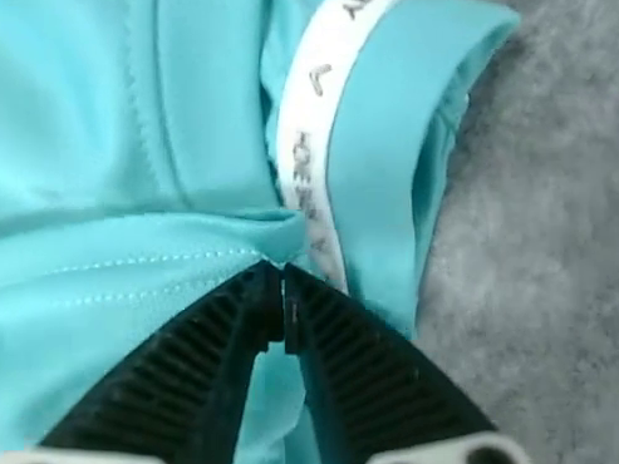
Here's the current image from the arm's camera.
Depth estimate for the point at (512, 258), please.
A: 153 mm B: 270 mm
A
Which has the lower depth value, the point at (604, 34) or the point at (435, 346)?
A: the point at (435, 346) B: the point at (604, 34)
B
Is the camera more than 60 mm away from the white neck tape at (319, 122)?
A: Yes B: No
A
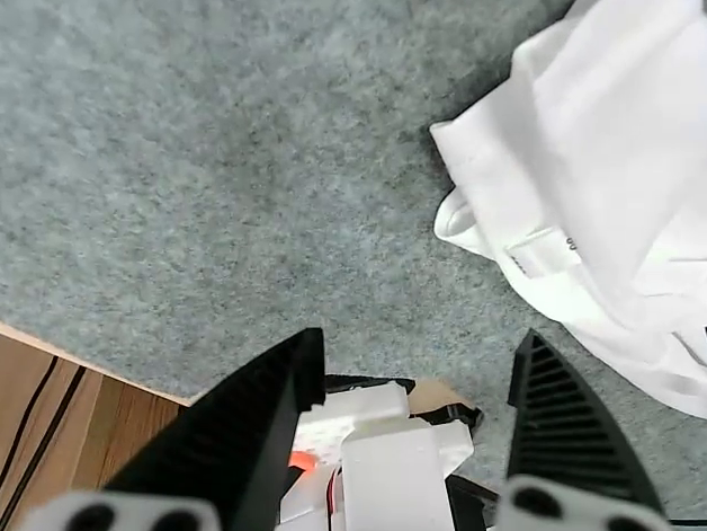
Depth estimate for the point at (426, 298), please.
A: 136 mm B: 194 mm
B
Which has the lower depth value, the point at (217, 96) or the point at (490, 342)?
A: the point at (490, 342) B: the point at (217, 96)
B
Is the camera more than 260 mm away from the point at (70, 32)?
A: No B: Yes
A
